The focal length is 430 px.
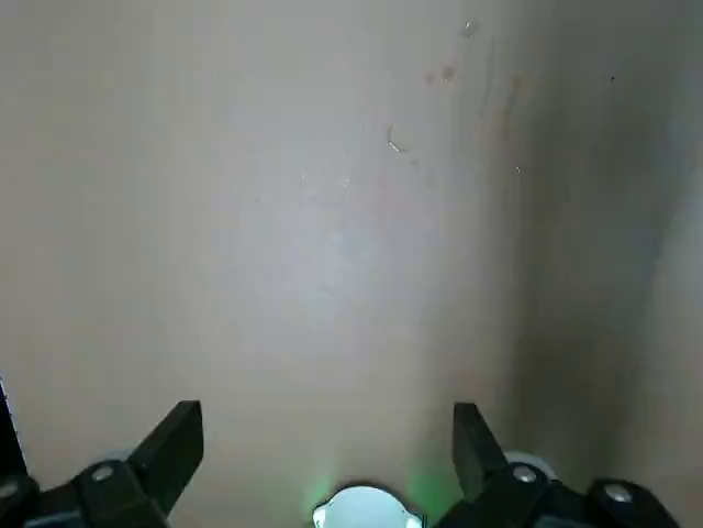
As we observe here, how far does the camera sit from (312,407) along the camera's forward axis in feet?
2.285

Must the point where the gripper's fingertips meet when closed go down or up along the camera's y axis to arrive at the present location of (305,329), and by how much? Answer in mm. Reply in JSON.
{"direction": "down", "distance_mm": 40}

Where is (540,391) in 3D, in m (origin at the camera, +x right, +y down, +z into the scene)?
(0.281, 0.181, 0.635)

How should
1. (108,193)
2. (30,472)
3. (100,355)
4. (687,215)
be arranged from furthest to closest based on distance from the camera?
(30,472), (100,355), (108,193), (687,215)

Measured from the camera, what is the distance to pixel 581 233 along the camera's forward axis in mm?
558

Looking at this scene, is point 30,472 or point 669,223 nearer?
point 669,223

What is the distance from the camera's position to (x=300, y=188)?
0.587m

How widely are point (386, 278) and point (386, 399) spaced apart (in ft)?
0.664

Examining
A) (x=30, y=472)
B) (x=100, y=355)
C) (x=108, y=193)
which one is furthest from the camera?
(x=30, y=472)

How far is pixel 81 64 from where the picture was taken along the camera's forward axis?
1.873ft

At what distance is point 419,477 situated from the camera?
0.714 metres

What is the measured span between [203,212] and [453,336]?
40.5 centimetres

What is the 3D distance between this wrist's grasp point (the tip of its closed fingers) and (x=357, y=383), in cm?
53.1

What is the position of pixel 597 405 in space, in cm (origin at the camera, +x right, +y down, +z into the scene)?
(36.4, 20.2, 63.1)

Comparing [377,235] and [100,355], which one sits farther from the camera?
[100,355]

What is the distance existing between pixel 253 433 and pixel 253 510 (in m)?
0.174

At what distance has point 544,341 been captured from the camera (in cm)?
61.1

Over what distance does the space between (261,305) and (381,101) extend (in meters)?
0.338

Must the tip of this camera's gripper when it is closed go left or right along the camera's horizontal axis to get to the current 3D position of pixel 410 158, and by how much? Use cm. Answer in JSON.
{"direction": "right", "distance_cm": 8.3}

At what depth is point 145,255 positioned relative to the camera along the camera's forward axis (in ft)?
2.129

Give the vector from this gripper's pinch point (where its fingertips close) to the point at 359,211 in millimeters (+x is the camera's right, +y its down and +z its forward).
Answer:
(17, -131, 431)

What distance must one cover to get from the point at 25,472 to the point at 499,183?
3.315ft

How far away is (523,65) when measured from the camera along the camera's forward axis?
50.6cm

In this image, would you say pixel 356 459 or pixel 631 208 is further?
pixel 356 459

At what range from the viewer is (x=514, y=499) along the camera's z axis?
0.288ft

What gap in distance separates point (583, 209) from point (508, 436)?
14.32 inches

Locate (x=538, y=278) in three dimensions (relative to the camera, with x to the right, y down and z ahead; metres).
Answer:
(0.254, 0.012, 0.583)
